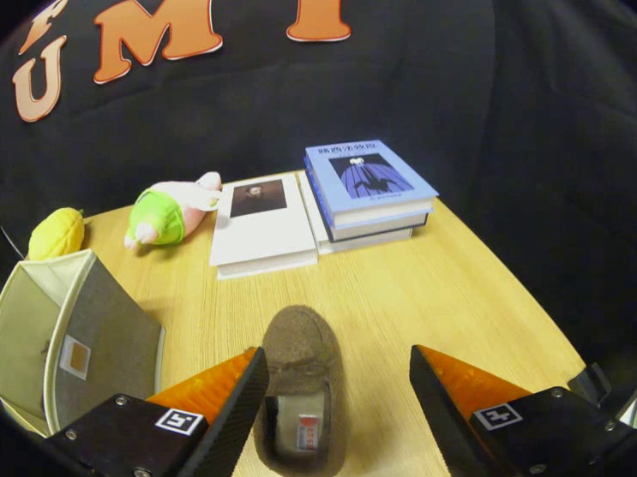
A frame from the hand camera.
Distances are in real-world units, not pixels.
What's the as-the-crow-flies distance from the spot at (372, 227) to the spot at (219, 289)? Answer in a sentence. The distance separating the spot at (372, 227) and the spot at (219, 289) is roughly 24.9 centimetres.
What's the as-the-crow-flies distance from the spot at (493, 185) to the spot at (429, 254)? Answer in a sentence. The distance separating the spot at (493, 185) and the spot at (429, 254) is roughly 55.6 centimetres.
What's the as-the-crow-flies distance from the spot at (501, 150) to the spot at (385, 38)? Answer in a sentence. The distance separating the spot at (501, 150) and the spot at (385, 38) is roughly 51.1 centimetres.
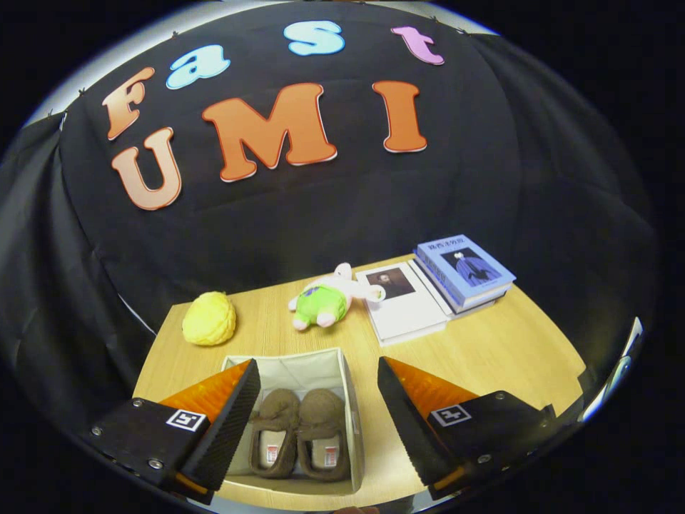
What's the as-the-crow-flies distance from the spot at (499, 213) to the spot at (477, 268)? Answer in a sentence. The distance separating the spot at (499, 213) and the spot at (477, 268) is roughly 55.5 centimetres.
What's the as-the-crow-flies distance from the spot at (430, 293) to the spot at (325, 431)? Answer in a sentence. The distance separating the spot at (430, 293) and the spot at (325, 431) is roughly 43.4 centimetres.
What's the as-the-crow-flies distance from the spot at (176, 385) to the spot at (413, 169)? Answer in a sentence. The distance separating the spot at (176, 385) and the spot at (413, 169) is roughly 102.1 centimetres.
